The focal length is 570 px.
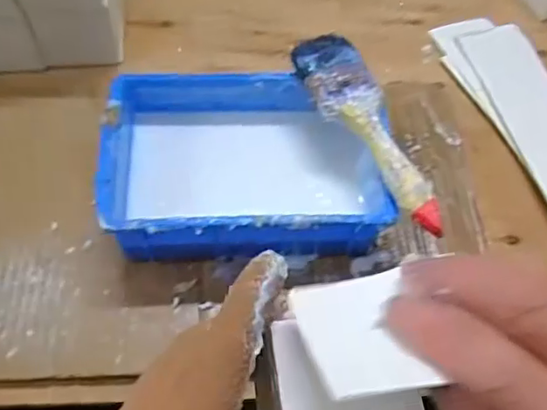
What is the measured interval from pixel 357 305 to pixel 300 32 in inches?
14.78

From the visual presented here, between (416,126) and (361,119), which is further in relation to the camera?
(416,126)

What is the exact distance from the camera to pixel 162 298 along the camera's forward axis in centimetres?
40.9

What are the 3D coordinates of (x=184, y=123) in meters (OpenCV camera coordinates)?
(-0.067, -0.062, 0.433)

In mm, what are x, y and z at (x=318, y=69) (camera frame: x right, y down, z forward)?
(33, -101, 424)

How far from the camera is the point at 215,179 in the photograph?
432 millimetres

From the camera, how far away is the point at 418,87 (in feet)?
1.729

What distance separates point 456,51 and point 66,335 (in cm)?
42.6

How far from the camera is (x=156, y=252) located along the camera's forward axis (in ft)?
1.341

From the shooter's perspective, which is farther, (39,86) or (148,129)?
(39,86)

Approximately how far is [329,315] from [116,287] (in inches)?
8.18

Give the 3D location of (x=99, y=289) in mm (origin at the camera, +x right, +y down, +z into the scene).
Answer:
(-126, 61, 413)

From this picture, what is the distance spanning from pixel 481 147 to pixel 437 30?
14.5cm

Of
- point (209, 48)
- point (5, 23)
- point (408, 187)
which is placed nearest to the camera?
point (408, 187)

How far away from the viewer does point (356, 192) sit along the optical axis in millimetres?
429

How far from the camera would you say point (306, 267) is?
1.405 feet

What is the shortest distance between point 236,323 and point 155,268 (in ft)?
0.574

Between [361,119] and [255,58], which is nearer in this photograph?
[361,119]

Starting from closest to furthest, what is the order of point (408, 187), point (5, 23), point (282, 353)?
point (282, 353) → point (408, 187) → point (5, 23)

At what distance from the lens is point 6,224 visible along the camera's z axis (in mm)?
466

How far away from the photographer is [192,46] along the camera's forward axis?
0.548m

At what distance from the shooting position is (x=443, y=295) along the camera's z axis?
23.8cm

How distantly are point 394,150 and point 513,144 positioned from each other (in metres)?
0.154
